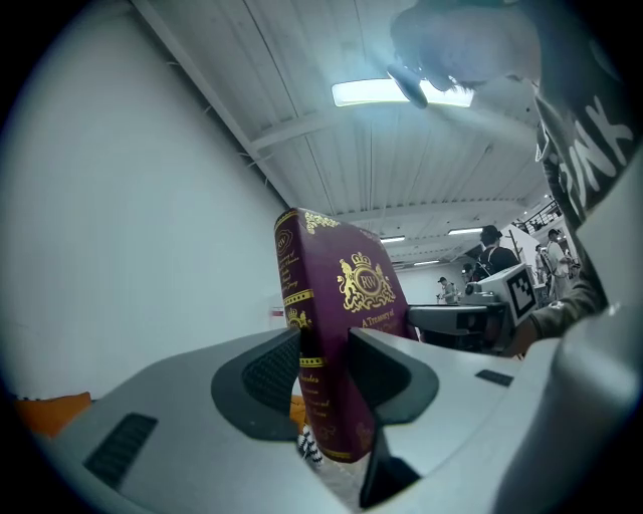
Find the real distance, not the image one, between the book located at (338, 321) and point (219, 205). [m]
1.388
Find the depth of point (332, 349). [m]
0.093
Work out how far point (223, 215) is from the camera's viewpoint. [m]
1.120
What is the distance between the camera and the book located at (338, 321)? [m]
0.102
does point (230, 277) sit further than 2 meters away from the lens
Nope.
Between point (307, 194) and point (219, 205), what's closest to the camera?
point (219, 205)
